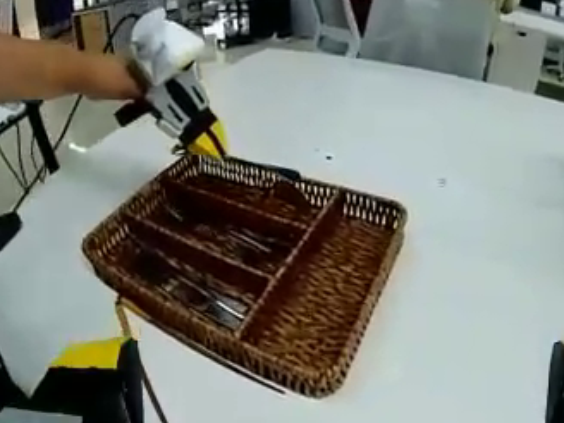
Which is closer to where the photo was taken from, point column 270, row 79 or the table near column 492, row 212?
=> It's the table near column 492, row 212.
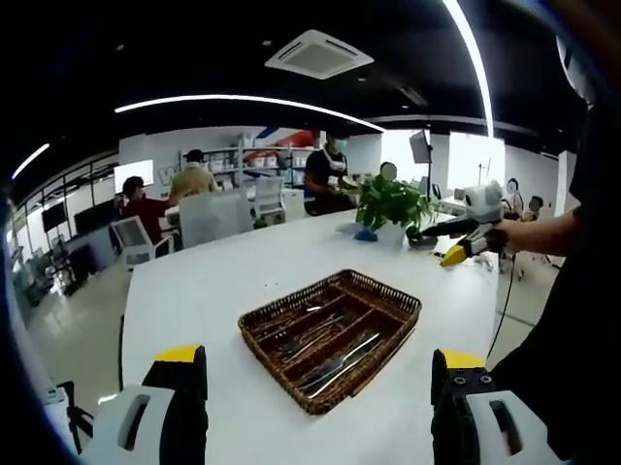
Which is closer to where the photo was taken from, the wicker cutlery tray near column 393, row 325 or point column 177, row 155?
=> It's the wicker cutlery tray near column 393, row 325.
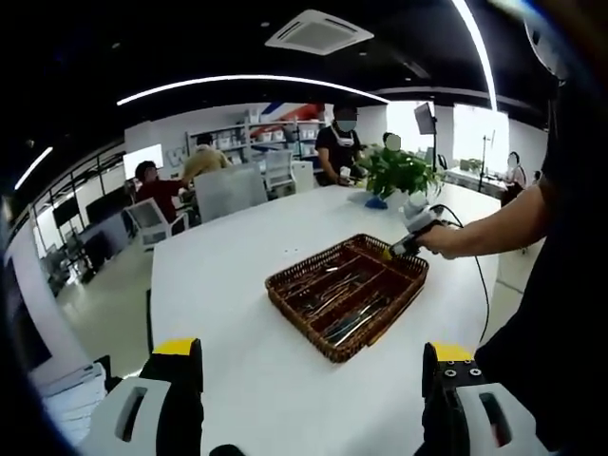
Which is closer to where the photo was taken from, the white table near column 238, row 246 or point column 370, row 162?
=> It's the white table near column 238, row 246.
